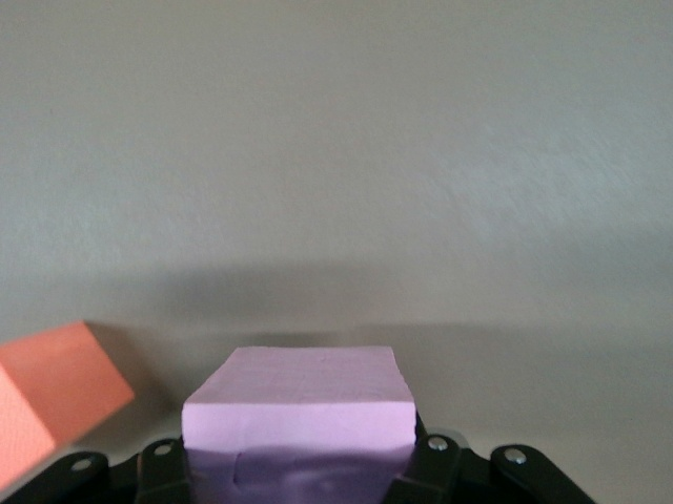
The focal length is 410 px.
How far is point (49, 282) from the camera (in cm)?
25.7
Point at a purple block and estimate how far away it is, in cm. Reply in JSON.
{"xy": [288, 425], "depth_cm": 10.9}
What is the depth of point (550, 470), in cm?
9.8
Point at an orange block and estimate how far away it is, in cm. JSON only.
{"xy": [61, 385], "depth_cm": 21.4}
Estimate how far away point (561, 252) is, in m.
0.223
